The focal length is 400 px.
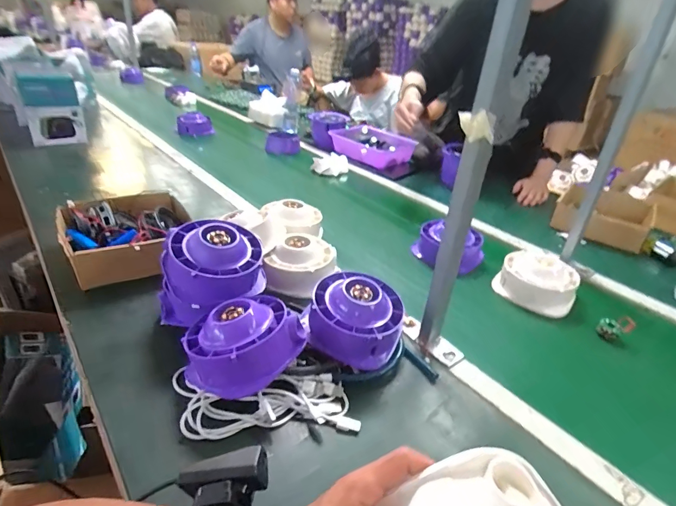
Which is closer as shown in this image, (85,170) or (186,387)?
(186,387)

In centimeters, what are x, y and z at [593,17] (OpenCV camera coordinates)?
(65.4, -60.4, 101.2)

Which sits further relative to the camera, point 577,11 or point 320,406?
point 577,11

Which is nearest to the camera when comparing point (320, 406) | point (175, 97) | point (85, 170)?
point (320, 406)

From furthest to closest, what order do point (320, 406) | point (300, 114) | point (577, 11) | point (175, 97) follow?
point (175, 97) > point (300, 114) > point (577, 11) > point (320, 406)

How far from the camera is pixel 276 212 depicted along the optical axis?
32.97 inches

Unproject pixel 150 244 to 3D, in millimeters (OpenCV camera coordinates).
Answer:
(-314, -14, 662)

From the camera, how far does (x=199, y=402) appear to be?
0.458 m

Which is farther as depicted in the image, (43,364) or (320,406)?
(43,364)

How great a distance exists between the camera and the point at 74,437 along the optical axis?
561 mm

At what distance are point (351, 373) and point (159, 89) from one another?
2.528 meters

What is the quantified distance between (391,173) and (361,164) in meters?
0.105

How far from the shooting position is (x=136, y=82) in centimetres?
248.6

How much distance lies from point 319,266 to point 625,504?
0.489 meters

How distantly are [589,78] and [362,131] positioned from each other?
707mm

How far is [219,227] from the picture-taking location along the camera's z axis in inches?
22.51

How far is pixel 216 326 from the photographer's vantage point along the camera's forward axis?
481 millimetres

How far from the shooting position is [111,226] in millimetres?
747

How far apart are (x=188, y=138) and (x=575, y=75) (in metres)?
1.400

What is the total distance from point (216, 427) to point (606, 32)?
1.287 meters

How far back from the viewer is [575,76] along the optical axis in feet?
3.691

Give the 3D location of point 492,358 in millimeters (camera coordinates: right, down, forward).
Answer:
(270, 185, 691)

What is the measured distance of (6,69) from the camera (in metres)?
1.503
